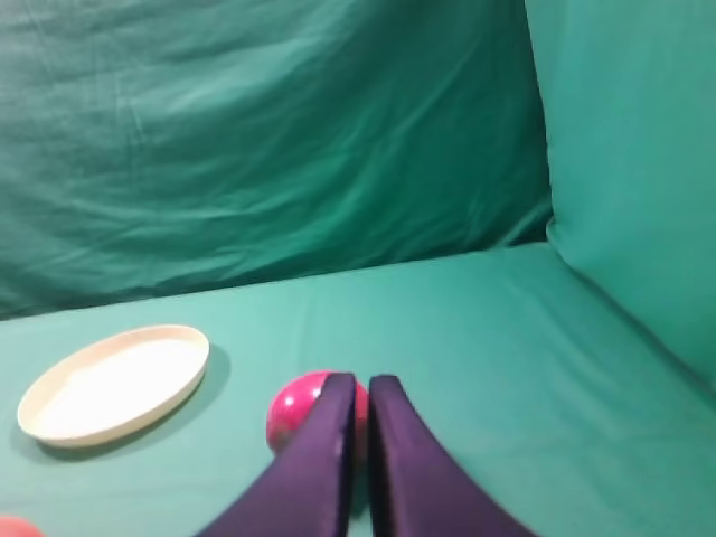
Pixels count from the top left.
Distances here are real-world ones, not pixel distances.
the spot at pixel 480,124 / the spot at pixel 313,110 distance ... 0.188 m.
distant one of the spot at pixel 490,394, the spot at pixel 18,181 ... The spot at pixel 18,181.
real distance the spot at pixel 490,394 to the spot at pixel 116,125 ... 0.494 m.
